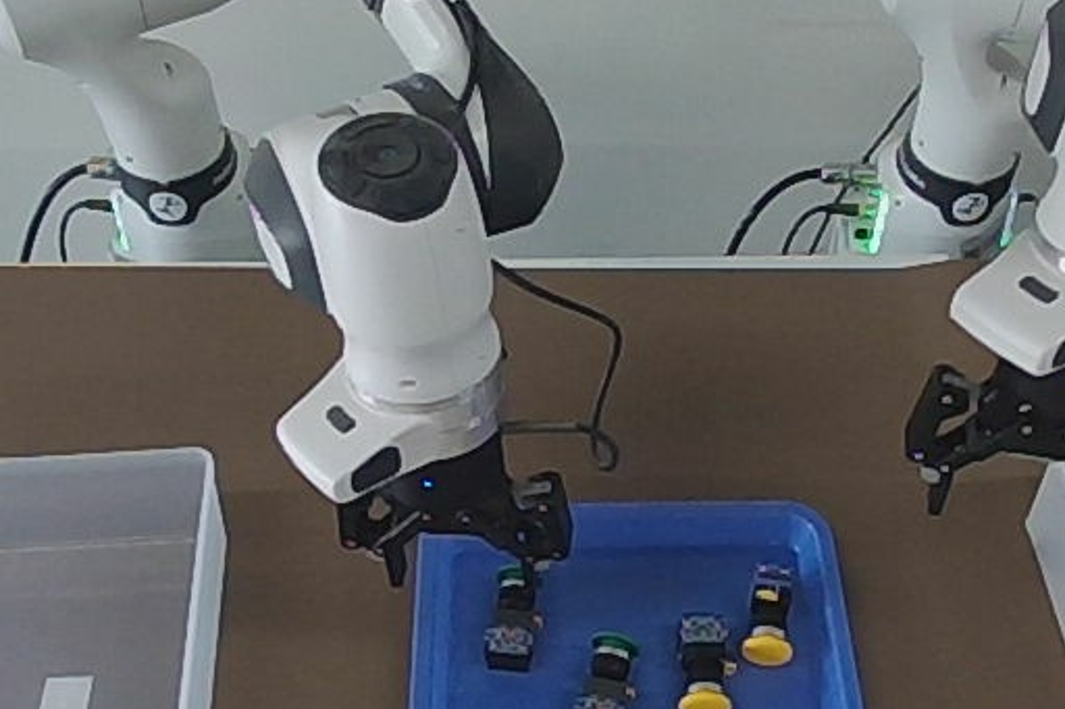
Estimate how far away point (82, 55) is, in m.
1.114
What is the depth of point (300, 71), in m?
1.777
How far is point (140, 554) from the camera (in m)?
1.035
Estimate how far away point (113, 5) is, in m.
1.096
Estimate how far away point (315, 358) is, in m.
1.172
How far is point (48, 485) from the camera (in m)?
0.999
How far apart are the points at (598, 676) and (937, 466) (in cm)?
30.9
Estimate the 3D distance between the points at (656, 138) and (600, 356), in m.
0.851
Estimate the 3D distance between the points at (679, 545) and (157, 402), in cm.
48.3
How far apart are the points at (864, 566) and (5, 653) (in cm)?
68.0
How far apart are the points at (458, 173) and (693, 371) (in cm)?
56.8
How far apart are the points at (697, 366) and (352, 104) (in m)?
0.533
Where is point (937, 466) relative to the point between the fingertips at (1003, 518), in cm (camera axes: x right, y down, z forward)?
-5.3, -3.2, -3.5
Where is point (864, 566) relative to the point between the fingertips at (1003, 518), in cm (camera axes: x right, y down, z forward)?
-4.3, 4.0, 21.7
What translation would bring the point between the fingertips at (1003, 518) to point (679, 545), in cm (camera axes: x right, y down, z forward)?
-19.4, 2.3, 22.1
